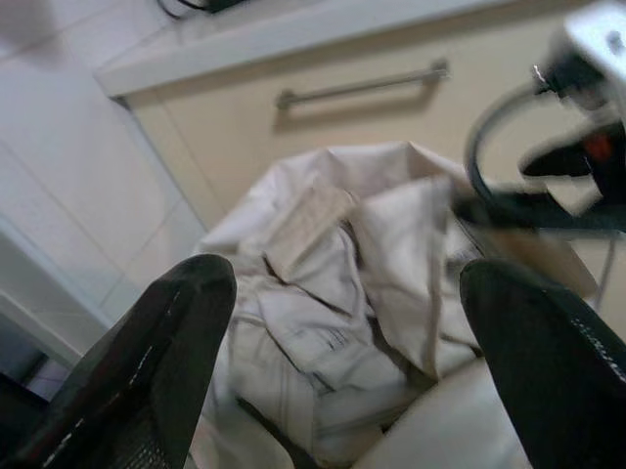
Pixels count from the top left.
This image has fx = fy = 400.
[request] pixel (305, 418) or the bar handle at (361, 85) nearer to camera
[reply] pixel (305, 418)
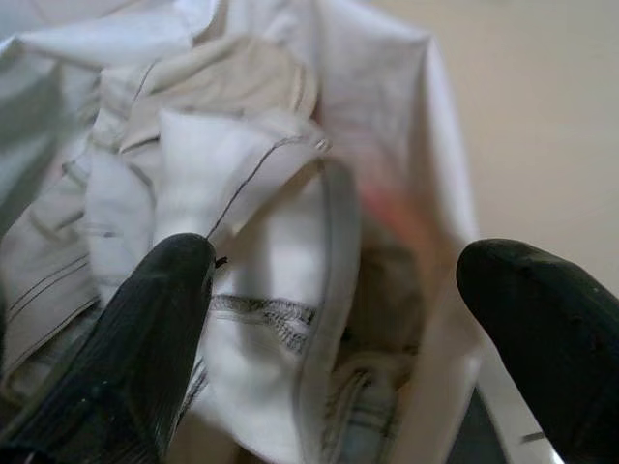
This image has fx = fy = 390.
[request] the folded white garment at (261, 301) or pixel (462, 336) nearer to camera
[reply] pixel (462, 336)
